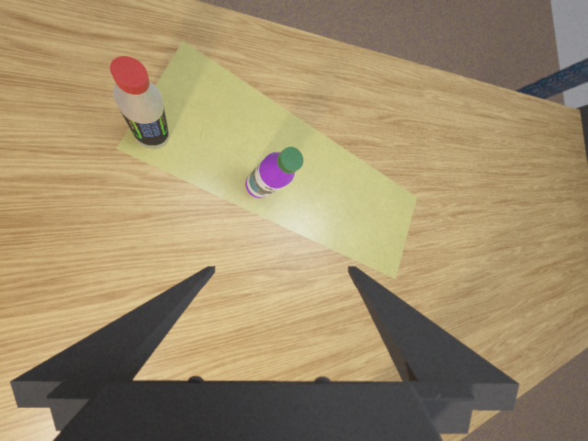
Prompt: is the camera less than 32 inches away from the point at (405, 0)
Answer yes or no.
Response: No.

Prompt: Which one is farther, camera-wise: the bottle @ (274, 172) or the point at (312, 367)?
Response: The point at (312, 367).

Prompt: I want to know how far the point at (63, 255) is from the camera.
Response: 308 millimeters.

